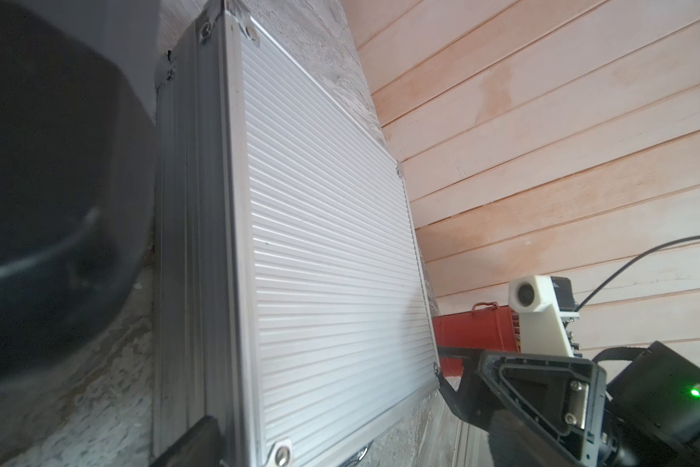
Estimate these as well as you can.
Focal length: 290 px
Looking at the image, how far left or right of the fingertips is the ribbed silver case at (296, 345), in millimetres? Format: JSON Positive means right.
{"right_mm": -25}
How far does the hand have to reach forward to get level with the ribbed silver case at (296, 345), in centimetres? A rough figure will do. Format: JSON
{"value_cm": 3}
